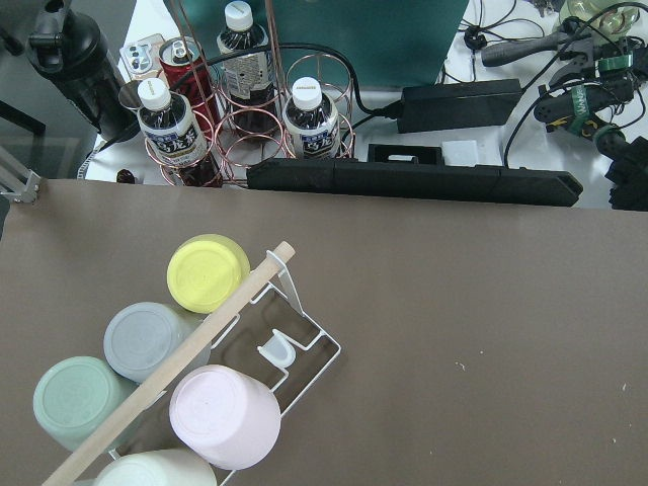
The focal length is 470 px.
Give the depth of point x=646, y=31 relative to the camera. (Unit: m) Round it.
0.78

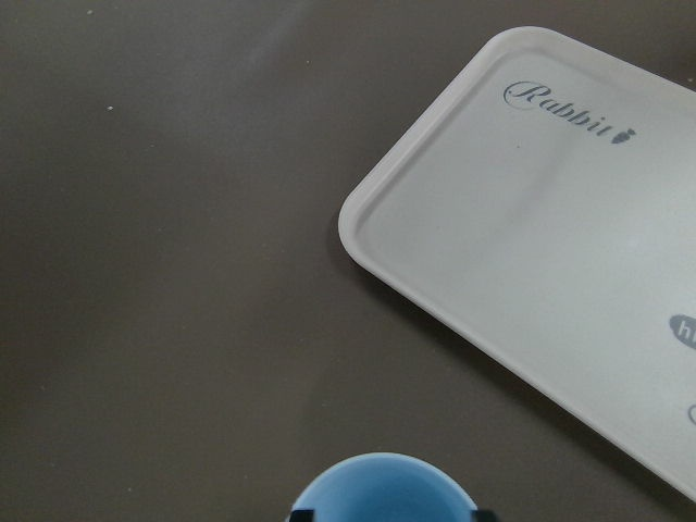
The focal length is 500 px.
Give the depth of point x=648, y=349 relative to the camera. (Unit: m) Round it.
0.27

